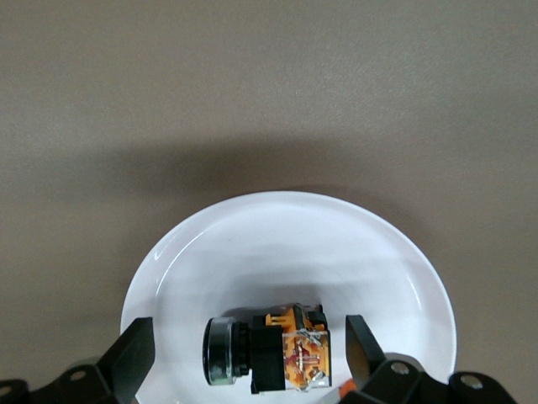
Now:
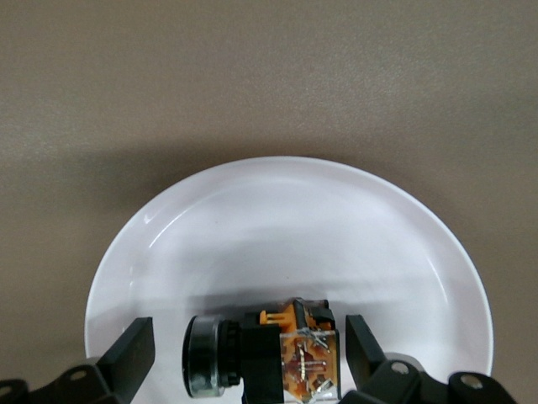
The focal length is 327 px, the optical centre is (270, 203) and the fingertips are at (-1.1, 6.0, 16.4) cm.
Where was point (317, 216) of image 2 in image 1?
[313, 236]
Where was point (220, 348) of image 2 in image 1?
[233, 345]
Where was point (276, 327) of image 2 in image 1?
[279, 328]
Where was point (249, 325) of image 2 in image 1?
[256, 326]
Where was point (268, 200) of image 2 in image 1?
[273, 223]
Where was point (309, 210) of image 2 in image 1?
[307, 231]
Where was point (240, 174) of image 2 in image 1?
[250, 203]
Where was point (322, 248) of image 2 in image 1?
[317, 261]
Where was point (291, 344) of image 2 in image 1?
[291, 342]
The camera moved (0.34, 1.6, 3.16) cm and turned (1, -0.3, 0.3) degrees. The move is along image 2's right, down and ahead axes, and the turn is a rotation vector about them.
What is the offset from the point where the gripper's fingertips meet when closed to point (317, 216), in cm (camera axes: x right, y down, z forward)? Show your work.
Match in image 1: (313, 236)
Lens distortion: small
Without the rotation = (313, 236) rotated by (-1, 0.3, -0.3) degrees = (315, 242)
Parallax in y = 242 - 216 = 26 px
Pixels from centre = 242 - 203 = 39 px
Depth = (focal length * move down - pixels from centre * move ahead) / parallax = (327 * 1.6 - 39 * 3.16) / 26 = (523.2 - 123.24) / 26 = 399.96 / 26 = 15.4 cm
Right of the camera = (x - centre x) * depth / focal length = (317 - 270) * 15.4 / 327 = 2.2 cm
Down from the camera = (y - centre y) * depth / focal length = (216 - 203) * 15.4 / 327 = 0.6 cm
From the fingertips = (right, down, depth) - fingertips = (2.2, 0.6, 15.4) - (-1.1, 6.0, 16.4) = (3.3, -5.4, -1.0) cm
Between the fingers? no
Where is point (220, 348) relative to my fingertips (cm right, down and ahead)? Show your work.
Match in image 1: (233, 345)
Lens distortion: small
Without the rotation = (233, 345) rotated by (-1, 0.3, -0.3) degrees = (235, 352)
Parallax in x = 235 - 220 = 15 px
Pixels from centre = 235 - 270 = -35 px
Depth = (focal length * move right - pixels from centre * move ahead) / parallax = (327 * 0.34 - (-35) * 3.16) / 15 = (111.18 - (-110.6)) / 15 = 221.78 / 15 = 14.8 cm
Right of the camera = (x - centre x) * depth / focal length = (220 - 270) * 14.8 / 327 = -2.3 cm
Down from the camera = (y - centre y) * depth / focal length = (348 - 203) * 14.8 / 327 = 6.6 cm
From the fingertips = (right, down, depth) - fingertips = (-2.3, 6.6, 14.8) - (-1.1, 6.0, 16.4) = (-1.2, 0.6, -1.6) cm
Between the fingers? yes
